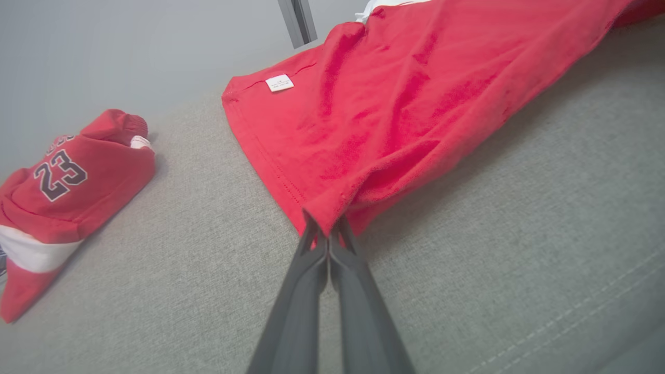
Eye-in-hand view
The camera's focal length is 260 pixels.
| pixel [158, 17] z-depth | 52.8 centimeters |
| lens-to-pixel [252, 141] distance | 23.0 centimeters |
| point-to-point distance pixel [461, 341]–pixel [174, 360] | 15.6 centimeters |
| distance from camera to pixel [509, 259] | 13.7 centimeters |
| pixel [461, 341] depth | 12.4 centimeters |
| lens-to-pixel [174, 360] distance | 14.1 centimeters |
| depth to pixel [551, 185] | 15.1 centimeters |
